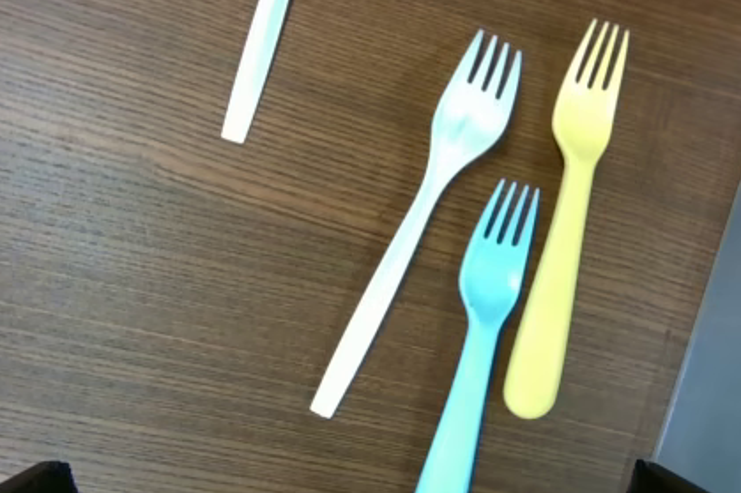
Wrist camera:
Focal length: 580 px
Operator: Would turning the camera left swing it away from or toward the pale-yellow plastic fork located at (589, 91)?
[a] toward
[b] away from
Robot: b
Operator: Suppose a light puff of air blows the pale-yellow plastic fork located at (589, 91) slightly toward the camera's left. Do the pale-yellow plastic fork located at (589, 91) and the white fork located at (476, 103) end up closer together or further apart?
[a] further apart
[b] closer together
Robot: b
